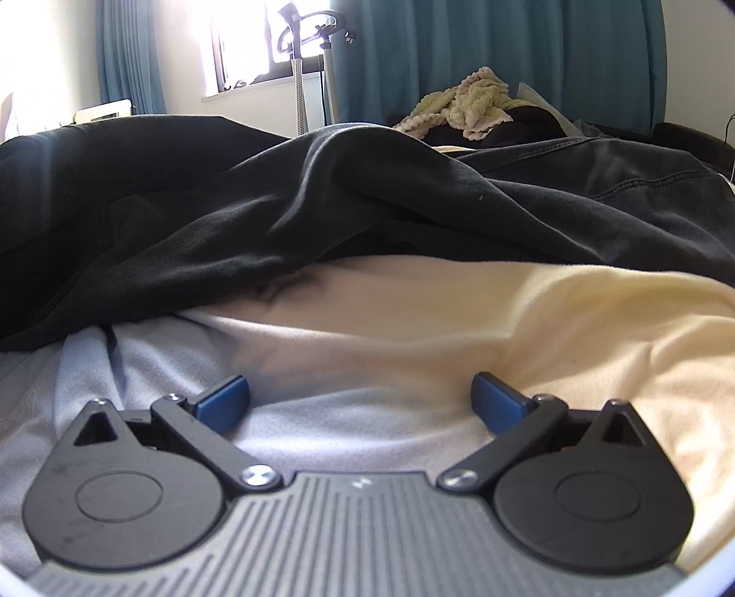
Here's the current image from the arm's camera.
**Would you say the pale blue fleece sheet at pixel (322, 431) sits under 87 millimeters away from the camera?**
nope

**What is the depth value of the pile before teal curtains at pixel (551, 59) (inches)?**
40.5 inches

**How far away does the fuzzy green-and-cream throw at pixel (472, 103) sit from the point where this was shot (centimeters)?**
96.5 centimeters

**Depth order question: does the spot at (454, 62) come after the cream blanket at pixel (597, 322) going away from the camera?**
yep

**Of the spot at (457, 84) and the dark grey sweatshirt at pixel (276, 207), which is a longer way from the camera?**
the spot at (457, 84)

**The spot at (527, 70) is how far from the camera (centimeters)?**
109.6 centimeters

